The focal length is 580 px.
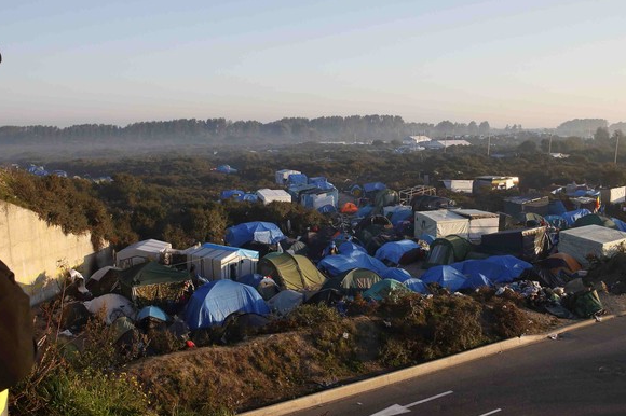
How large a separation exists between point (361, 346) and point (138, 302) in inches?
289

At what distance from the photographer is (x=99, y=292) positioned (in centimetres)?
1718

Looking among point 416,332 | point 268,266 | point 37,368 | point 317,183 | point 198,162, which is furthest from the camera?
point 198,162

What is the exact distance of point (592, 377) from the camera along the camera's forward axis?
10.2m

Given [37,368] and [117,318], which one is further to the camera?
[117,318]

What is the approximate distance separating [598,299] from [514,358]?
4.61 meters

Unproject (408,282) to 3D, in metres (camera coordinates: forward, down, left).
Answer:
(16.57, 2.18, -2.77)

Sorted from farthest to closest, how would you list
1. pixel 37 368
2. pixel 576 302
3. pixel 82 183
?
1. pixel 82 183
2. pixel 576 302
3. pixel 37 368

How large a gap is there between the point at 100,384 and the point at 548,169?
5223cm

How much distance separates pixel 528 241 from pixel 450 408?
13415 millimetres

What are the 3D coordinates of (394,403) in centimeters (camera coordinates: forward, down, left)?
(917, 317, -132)

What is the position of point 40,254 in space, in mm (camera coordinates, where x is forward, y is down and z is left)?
(17211, 1410, 8110)

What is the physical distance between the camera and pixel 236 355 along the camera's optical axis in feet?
32.7

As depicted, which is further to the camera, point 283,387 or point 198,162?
point 198,162

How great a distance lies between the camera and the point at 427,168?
57204 millimetres

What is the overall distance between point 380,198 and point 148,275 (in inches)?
781

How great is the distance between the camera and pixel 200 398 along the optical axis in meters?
8.67

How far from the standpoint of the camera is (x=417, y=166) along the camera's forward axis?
6233 centimetres

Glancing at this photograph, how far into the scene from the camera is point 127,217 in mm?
24543

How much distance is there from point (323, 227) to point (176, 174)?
36.0 metres

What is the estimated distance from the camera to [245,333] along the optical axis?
11.7m

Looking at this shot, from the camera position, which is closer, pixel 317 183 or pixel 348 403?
pixel 348 403

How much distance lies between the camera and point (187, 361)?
9.41 metres
